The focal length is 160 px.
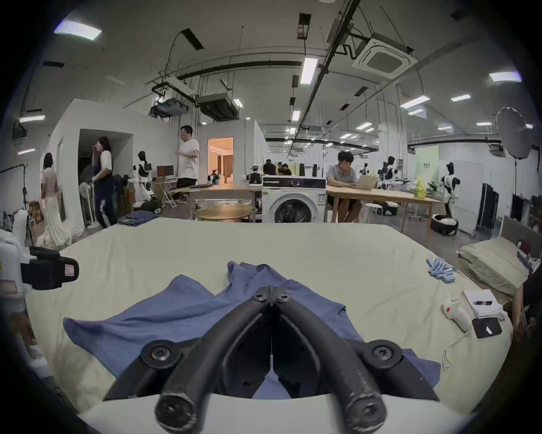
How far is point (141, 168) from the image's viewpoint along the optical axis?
109.04 inches

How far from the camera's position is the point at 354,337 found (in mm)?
226

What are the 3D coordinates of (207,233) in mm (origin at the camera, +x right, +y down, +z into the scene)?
(-334, 86, 799)

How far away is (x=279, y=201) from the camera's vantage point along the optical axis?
1430mm

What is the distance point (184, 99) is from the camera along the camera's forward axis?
4.330 m

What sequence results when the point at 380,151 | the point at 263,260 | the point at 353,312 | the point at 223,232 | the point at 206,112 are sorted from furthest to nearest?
the point at 380,151
the point at 206,112
the point at 223,232
the point at 263,260
the point at 353,312

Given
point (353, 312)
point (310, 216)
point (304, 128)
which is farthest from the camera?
point (304, 128)

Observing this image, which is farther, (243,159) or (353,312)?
(243,159)

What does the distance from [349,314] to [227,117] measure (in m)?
6.793

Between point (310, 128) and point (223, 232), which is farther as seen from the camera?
point (310, 128)

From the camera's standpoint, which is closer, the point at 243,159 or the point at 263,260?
the point at 263,260

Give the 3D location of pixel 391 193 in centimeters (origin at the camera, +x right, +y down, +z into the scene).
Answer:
(139.9, -26.7, 150.5)

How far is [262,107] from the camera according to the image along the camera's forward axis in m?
7.516

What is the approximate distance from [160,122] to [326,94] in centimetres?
754.2

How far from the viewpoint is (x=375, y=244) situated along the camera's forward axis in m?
0.673

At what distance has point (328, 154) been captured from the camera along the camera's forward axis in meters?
7.423

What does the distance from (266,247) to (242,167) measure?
5.930m

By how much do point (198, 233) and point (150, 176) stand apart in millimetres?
3630

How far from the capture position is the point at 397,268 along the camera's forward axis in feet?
1.509

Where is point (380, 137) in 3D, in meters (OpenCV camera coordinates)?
(4.531, -3.290, 5.135)

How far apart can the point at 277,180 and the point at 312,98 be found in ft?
16.581

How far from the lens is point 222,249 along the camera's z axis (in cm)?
63.0

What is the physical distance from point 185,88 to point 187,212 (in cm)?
347.2
